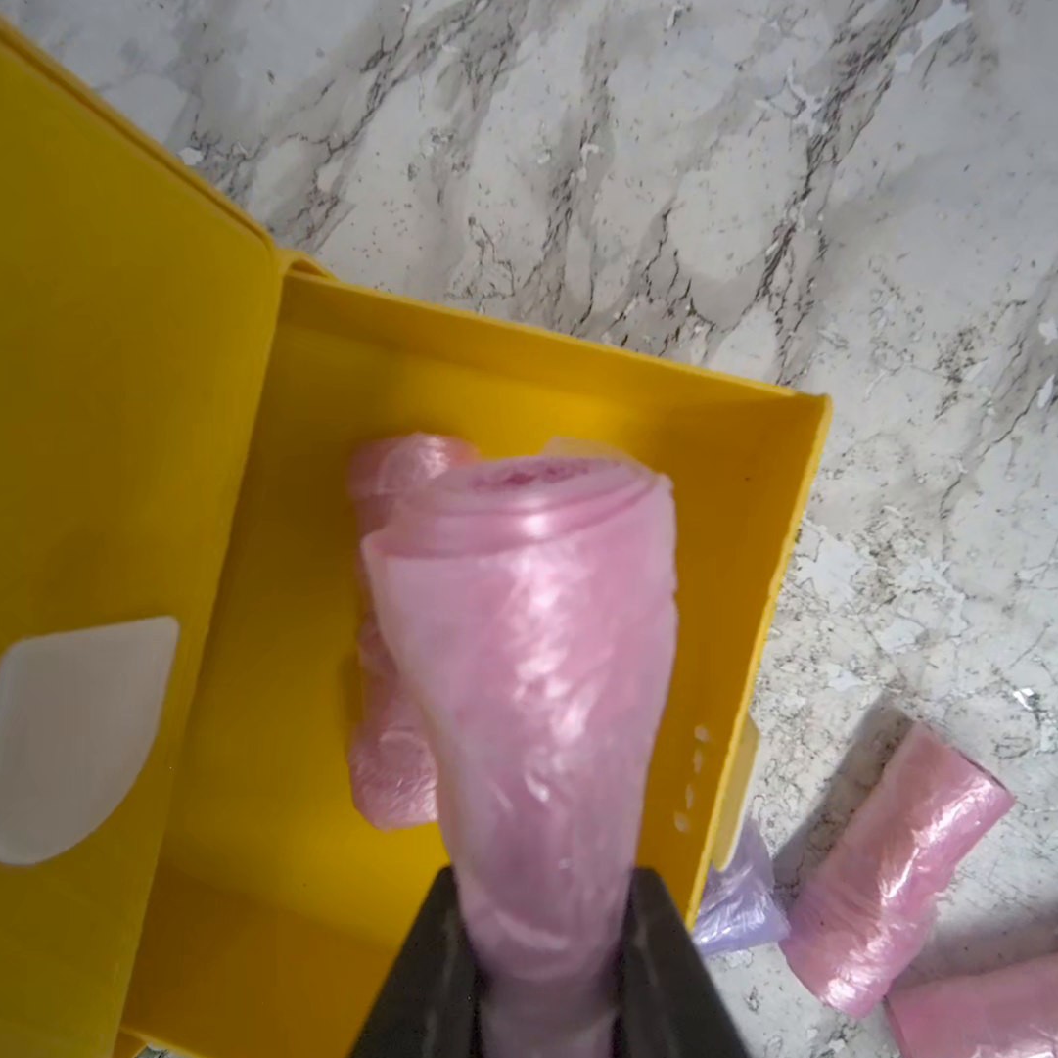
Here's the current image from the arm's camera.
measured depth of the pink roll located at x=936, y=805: 23.1cm.
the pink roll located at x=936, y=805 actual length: 9.7cm.
